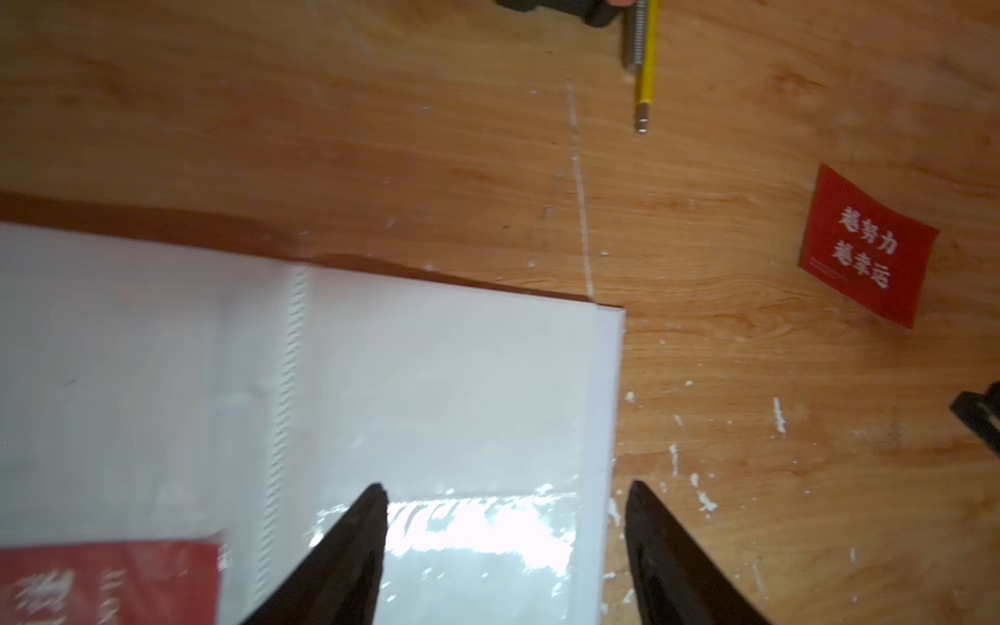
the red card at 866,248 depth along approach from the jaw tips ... 239 millimeters
